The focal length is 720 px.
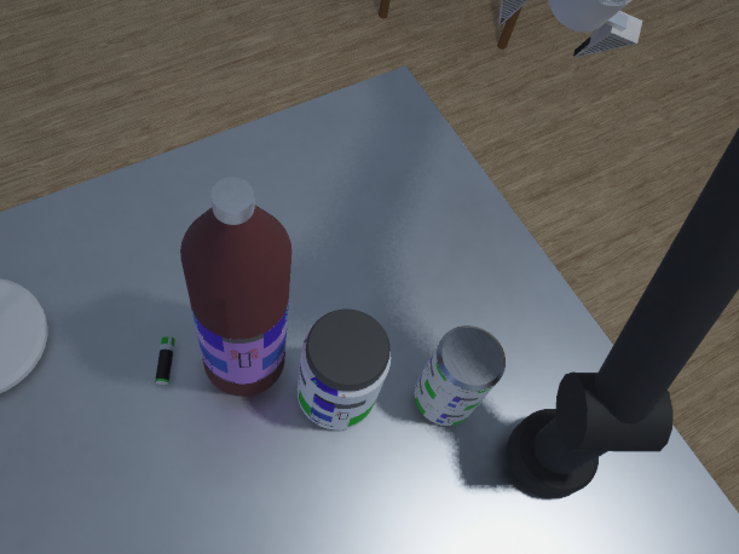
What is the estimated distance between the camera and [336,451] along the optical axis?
736 millimetres

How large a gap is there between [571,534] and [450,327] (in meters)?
0.250

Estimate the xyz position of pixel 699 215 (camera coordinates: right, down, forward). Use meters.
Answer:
(0.208, -0.038, 0.463)

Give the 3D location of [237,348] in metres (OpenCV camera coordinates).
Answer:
(-0.118, 0.064, 0.633)

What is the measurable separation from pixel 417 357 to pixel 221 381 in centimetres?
21.8

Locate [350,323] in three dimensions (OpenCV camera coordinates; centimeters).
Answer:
(-1.8, 4.3, 66.0)

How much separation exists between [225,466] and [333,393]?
0.513 feet

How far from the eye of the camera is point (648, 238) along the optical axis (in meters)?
1.978

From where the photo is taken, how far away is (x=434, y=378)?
0.687 metres

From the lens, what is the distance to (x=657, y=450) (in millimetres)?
609

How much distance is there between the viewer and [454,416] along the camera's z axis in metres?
0.731

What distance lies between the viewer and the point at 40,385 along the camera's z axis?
0.727m

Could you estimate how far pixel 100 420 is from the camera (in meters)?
0.718

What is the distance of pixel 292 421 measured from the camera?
74.4cm

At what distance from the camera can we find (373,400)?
0.701 meters
